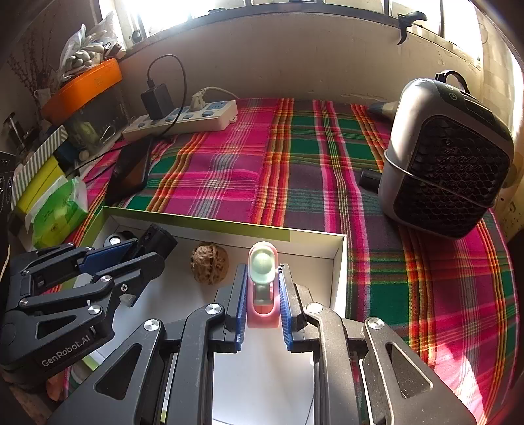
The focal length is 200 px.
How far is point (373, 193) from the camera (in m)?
0.185
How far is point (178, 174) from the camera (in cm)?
23.7
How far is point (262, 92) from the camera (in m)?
0.381
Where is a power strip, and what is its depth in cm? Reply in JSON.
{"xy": [215, 115], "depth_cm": 28.1}
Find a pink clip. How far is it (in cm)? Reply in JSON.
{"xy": [262, 260], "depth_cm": 11.1}
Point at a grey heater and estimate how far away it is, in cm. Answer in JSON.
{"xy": [426, 196], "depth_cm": 11.7}
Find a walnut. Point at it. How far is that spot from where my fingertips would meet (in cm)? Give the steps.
Where the fingertips would meet: pixel (262, 274), depth ≈ 12.9 cm
Walnut: pixel (210, 263), depth ≈ 13.4 cm
Ahead = object depth − fingertip depth = 13.4 − 12.9 = 0.5 cm
Right of the fingertips ≈ -3.6 cm
Down from the fingertips ≈ -0.6 cm
Straight-line distance = √(ahead² + right² + down²) = √(0.5² + (-3.6)² + (-0.6)²) = 3.7 cm
